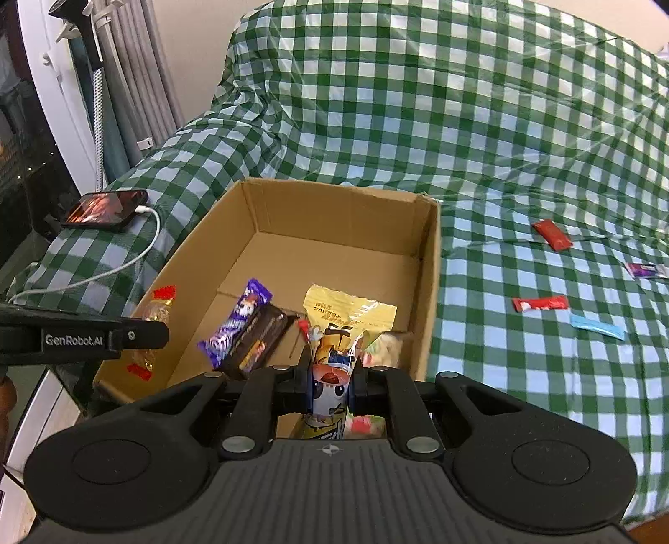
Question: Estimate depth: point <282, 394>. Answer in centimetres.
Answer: 9.0 centimetres.

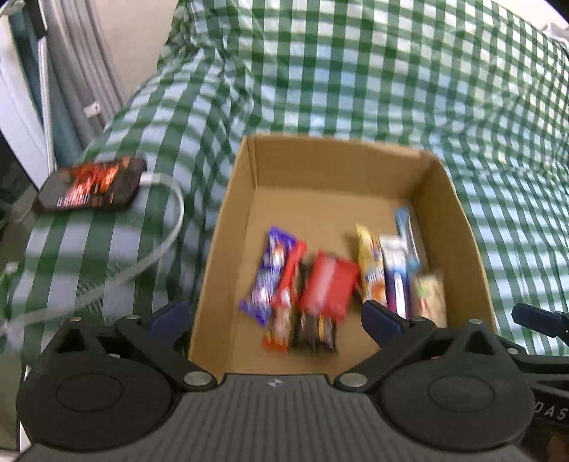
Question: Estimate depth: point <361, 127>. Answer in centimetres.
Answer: 52.7 centimetres.

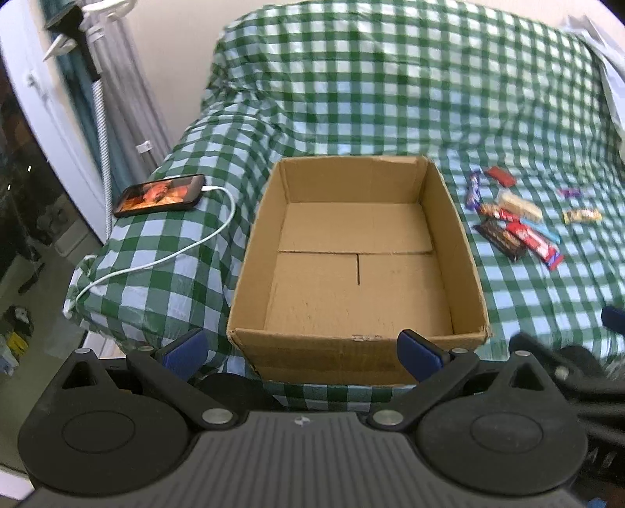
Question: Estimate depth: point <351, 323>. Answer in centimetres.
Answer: 37.7 centimetres.

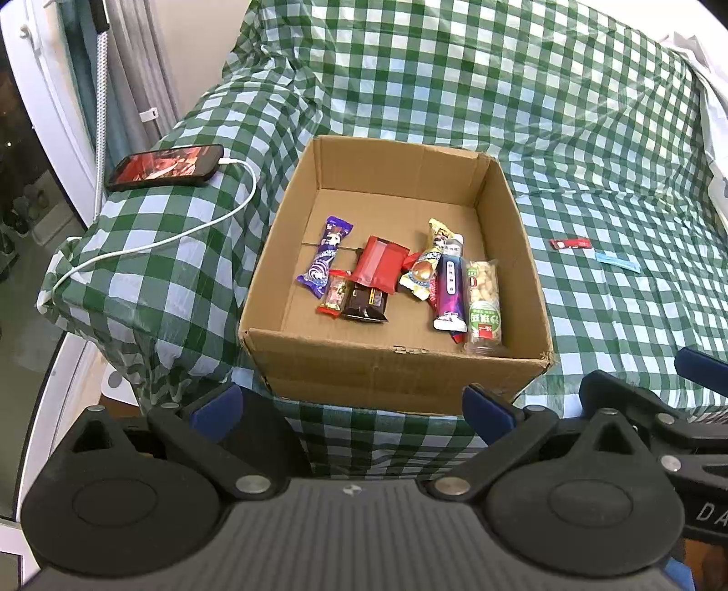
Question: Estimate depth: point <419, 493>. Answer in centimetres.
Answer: 5.6 centimetres.

